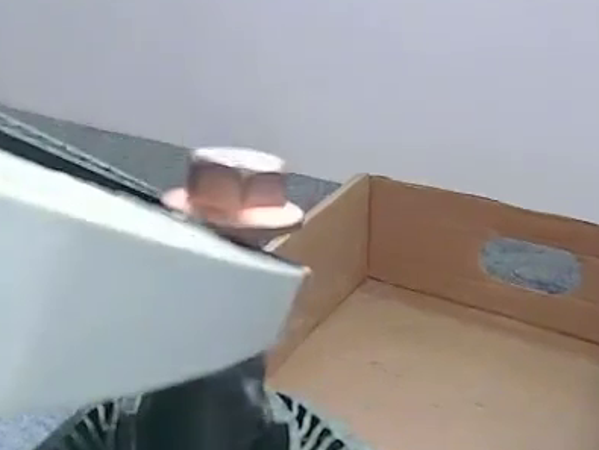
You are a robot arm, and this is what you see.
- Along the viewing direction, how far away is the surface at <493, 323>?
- 36.4 cm
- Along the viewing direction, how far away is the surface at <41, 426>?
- 29.7 cm
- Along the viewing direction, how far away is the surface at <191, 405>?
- 10.2 cm
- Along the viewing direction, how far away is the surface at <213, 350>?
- 8.4 cm
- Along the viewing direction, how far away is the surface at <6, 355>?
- 6.1 cm
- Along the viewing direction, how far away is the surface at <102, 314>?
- 6.8 cm
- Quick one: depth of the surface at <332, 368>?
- 32.7 cm
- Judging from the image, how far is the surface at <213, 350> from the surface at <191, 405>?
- 2.3 cm
